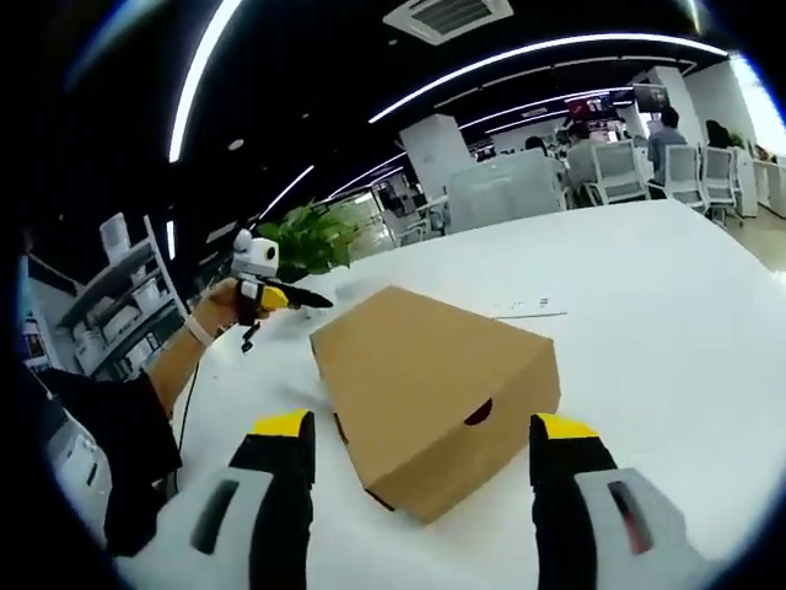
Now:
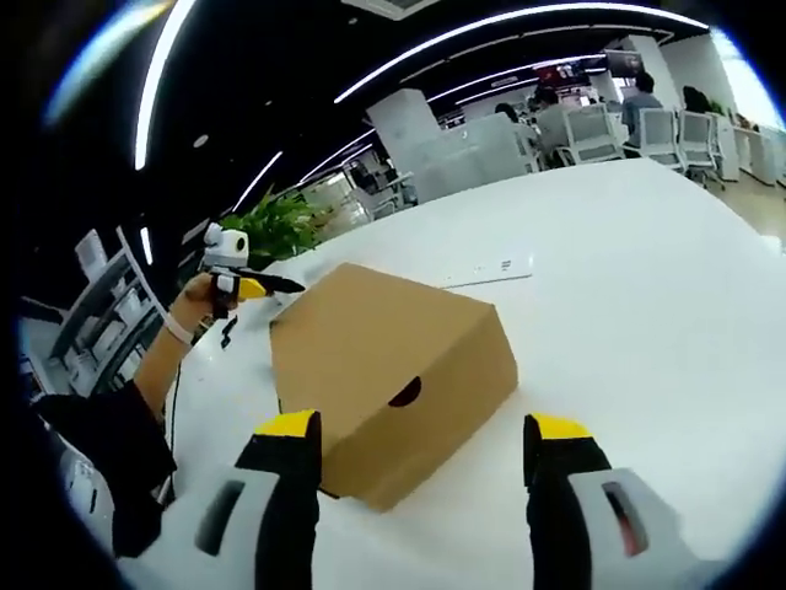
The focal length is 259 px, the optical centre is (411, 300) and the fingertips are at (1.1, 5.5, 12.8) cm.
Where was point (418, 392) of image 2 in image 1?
[488, 414]
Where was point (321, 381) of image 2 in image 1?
[381, 400]
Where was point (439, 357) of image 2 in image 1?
[504, 384]
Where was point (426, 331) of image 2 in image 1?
[490, 360]
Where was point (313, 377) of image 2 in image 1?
[372, 396]
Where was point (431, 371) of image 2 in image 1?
[498, 396]
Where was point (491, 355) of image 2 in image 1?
[544, 386]
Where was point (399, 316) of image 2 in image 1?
[460, 344]
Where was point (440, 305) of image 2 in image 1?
[497, 336]
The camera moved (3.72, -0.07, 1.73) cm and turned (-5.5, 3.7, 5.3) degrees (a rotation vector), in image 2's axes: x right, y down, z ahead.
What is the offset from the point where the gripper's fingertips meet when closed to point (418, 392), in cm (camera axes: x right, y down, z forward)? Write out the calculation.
In image 1: (488, 414)
Lens distortion: too large to triangulate
Depth by eye ~ 13.4 cm
Right of the camera ~ 0.4 cm
Down from the camera ~ 5.0 cm
Offset = (right, down, depth) - fingertips = (0.4, 5.0, 13.4) - (1.1, 5.5, 12.8) = (-0.7, -0.5, 0.6) cm
Between the fingers? maybe
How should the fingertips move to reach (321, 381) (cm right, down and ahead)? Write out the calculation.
In image 1: (381, 400)
Lens distortion: too large to triangulate
Depth by eye ~ 16.9 cm
Right of the camera ~ -6.4 cm
Down from the camera ~ 5.8 cm
Offset = (right, down, depth) - fingertips = (-6.4, 5.8, 16.9) - (1.1, 5.5, 12.8) = (-7.5, 0.3, 4.1) cm
Between the fingers? no
